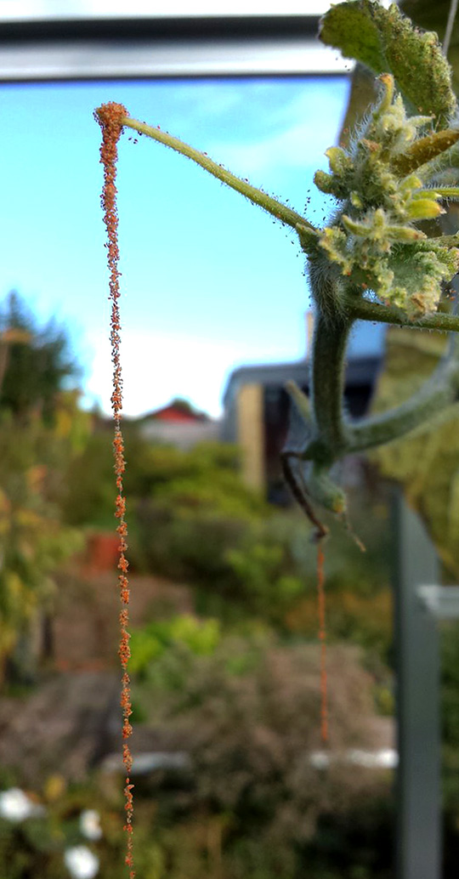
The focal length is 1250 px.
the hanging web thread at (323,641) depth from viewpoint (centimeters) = 21.1
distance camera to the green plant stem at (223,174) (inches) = 6.3
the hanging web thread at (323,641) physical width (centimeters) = 0.1
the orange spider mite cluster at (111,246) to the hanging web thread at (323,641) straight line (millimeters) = 86
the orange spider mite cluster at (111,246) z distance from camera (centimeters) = 15.6
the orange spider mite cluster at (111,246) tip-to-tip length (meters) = 0.096
